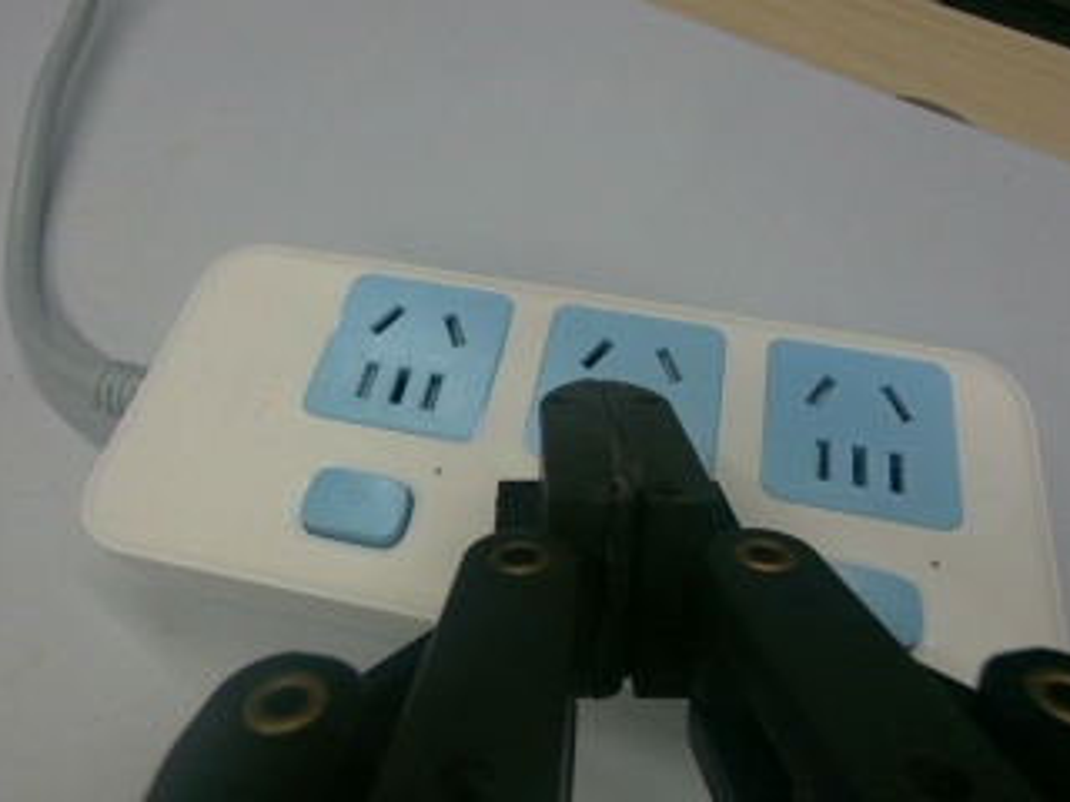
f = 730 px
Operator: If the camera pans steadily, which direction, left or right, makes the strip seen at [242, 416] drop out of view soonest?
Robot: Right
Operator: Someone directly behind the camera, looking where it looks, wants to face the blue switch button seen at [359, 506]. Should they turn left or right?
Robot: Left
